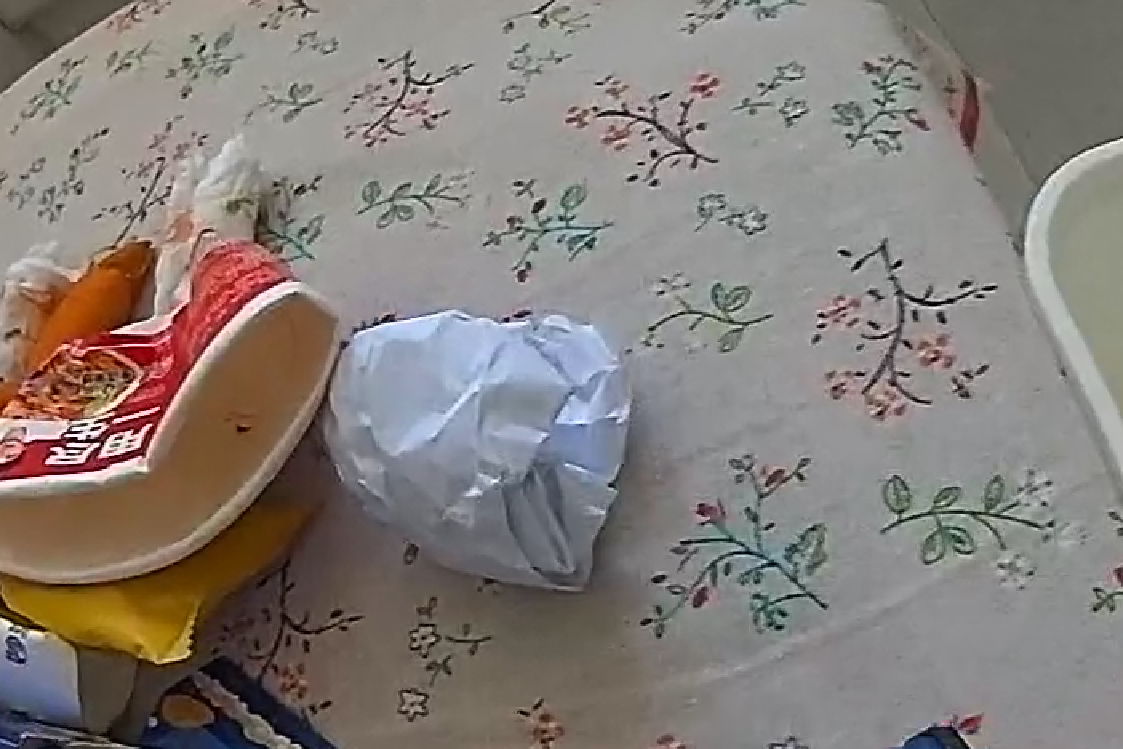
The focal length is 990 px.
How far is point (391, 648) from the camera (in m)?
0.275
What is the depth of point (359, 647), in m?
0.279
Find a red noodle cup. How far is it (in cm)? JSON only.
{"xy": [146, 436], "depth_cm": 26.9}
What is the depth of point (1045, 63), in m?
0.556
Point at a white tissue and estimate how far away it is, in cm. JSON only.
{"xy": [483, 436], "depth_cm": 22.2}
